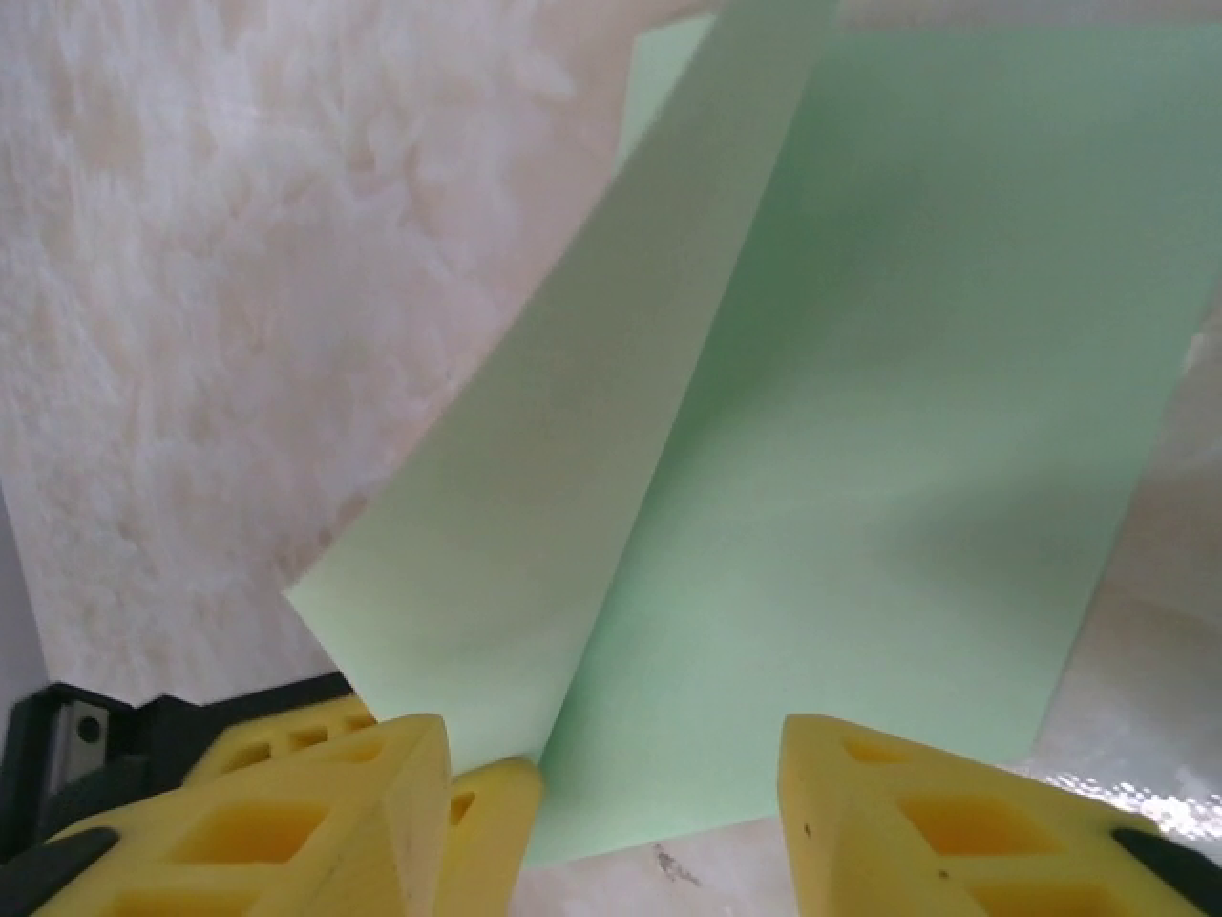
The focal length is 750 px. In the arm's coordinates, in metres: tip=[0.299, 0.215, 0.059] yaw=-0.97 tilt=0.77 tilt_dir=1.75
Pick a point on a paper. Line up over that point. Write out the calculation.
Paper: pixel (919, 425)
Going straight down, the gripper lands at: (803, 635)
Offset right in the picture ≈ 0.017 m
Offset up in the picture ≈ 0.038 m
Picture right, in the arm's axes = (cos(yaw), sin(yaw)) = (cos(-0.97), sin(-0.97)) = (0.565, -0.825)
Picture up, in the arm's axes = (-sin(yaw), cos(yaw)) = (0.825, 0.565)
Move = offset right × picture right + offset up × picture up = 0.017 × (0.565, -0.825) + 0.038 × (0.825, 0.565) = (0.041, 0.007) m
Goal = tip + move = (0.299, 0.215) + (0.041, 0.007) = (0.340, 0.222) m
Length of the move = √(0.041² + 0.007²) = 0.042 m
Lined up before the move (within 0.02 m)? 0.042 ≥ 0.02, so no
